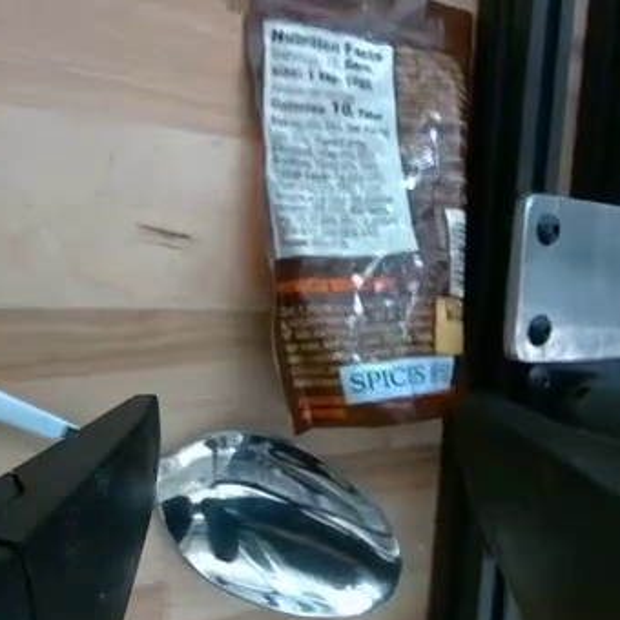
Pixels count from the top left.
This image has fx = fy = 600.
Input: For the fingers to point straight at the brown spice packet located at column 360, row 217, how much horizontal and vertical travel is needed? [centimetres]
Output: 1.5cm right, 2.6cm up
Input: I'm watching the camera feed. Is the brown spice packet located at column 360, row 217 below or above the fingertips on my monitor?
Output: above
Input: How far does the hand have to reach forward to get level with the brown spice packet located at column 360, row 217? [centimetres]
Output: 7.1cm
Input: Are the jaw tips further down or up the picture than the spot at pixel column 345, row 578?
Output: up
